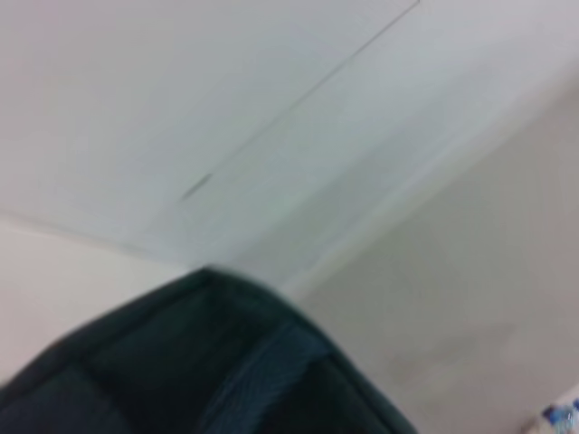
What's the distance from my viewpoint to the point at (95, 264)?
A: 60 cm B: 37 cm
A

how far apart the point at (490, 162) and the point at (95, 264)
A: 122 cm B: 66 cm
A

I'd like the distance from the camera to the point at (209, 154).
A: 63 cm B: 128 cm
A

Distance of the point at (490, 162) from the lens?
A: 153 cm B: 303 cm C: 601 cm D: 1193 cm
A

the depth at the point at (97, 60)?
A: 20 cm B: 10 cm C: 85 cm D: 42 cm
D

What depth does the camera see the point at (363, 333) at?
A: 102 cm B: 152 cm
B

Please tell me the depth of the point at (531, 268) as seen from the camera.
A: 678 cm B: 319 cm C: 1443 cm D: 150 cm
D

